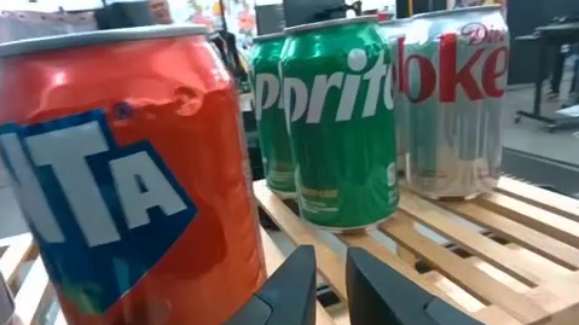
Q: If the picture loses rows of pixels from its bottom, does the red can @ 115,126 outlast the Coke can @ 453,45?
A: no
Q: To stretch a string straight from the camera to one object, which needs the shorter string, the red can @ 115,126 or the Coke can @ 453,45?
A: the red can
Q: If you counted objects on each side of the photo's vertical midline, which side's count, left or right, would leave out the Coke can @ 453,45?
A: left
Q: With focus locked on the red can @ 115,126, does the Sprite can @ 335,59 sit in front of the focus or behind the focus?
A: behind the focus
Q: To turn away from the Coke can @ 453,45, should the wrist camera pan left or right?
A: left
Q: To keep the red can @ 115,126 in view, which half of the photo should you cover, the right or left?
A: right
